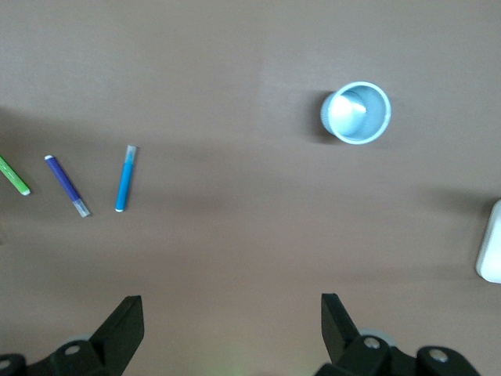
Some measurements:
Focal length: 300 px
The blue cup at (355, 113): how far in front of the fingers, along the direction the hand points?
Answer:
15 inches
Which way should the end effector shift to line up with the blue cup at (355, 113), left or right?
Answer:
right
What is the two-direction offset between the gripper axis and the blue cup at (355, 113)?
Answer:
right by 8 inches, up by 6 inches
